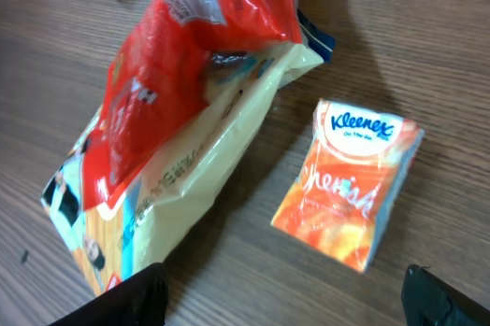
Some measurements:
forward distance from the fingertips along the gripper's axis to the packet at pixel (335, 209):
4.9 centimetres
lateral correction for the packet at pixel (335, 209):
2.3 centimetres to the right
